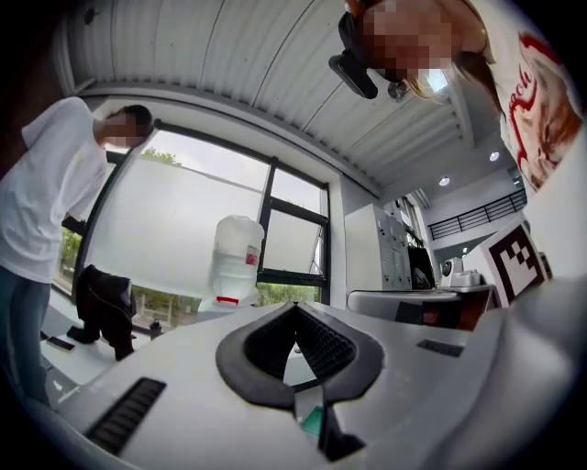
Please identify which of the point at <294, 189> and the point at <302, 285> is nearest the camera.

Going with the point at <302, 285>.

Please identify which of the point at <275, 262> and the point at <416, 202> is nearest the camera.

Going with the point at <275, 262>.

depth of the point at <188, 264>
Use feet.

It's roughly 3.5 ft from the lens.

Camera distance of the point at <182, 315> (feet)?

The camera is 3.0 ft from the point at <182, 315>.

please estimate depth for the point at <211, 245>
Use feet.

It's roughly 3.9 ft from the lens.

